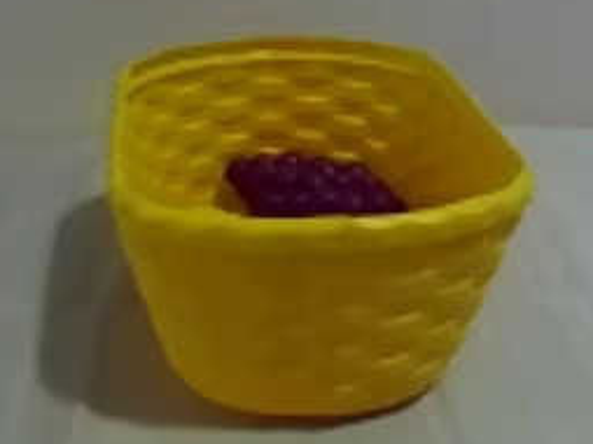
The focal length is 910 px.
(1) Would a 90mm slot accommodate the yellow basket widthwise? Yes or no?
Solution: no
